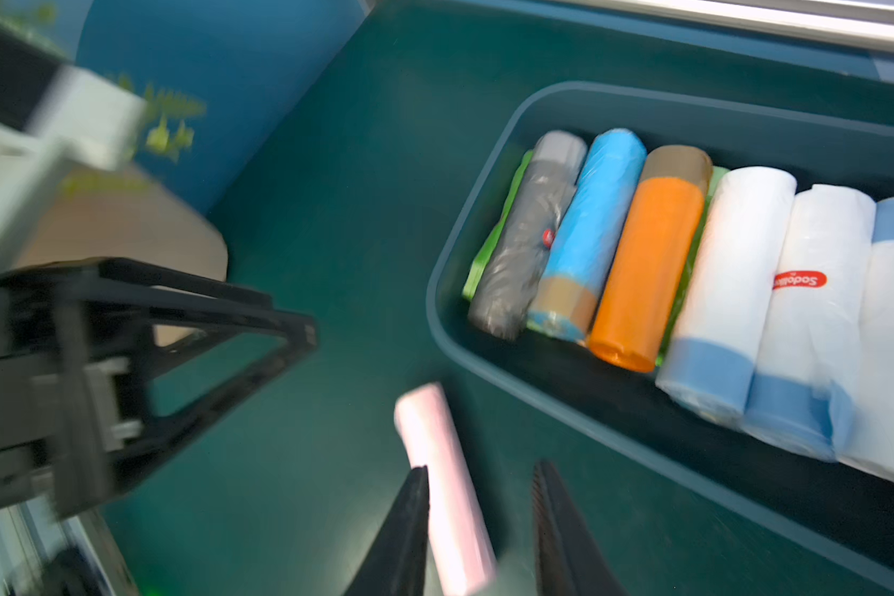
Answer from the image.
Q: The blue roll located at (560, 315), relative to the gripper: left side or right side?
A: right
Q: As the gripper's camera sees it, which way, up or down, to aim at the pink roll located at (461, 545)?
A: down
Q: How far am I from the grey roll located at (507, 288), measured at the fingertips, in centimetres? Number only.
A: 17.6
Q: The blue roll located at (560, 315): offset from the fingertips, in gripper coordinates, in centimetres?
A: 5.9 right, then 3.3 down, then 14.6 forward
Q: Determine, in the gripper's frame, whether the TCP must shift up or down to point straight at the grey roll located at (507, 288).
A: down
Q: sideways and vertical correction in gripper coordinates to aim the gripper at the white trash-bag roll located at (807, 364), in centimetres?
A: 18.0 right, then 3.2 down
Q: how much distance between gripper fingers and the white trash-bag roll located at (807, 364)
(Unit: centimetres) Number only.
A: 20.6
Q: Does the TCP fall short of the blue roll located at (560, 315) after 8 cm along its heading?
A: yes
